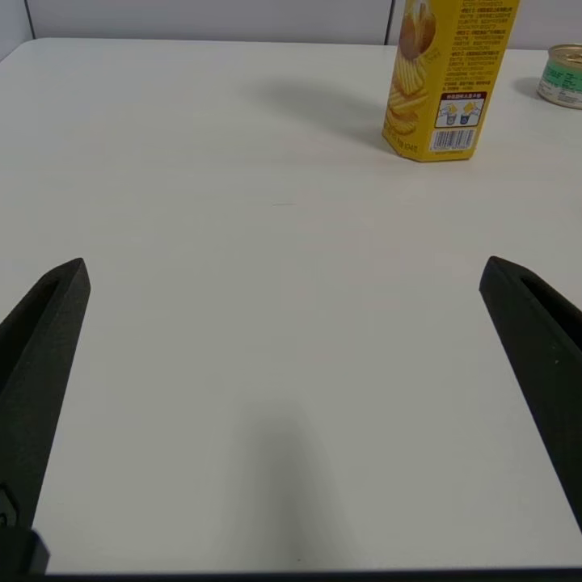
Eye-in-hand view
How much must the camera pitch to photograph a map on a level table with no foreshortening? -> 49°
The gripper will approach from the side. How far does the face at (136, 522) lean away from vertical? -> 90°
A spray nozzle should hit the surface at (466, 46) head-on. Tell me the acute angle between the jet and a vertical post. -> 89°
